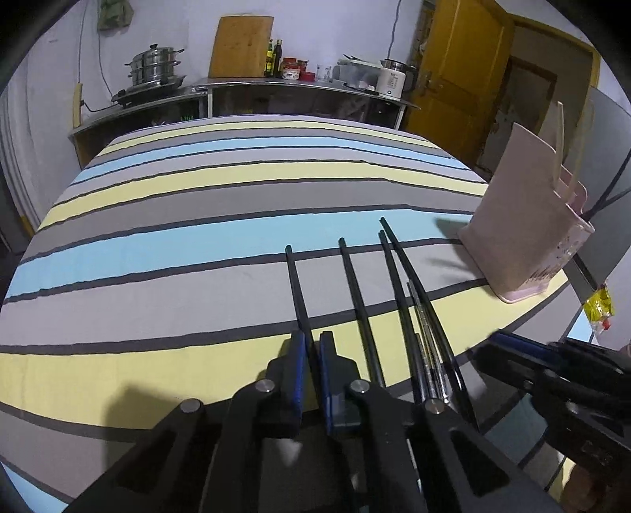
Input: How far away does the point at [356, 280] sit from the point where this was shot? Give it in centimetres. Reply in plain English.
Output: It's about 16.1 cm away.
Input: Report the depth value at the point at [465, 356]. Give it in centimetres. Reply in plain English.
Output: Approximately 13.5 cm.
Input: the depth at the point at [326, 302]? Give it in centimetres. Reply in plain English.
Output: Its depth is about 14.9 cm.
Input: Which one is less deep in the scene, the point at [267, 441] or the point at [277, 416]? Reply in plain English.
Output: Looks like the point at [277, 416].
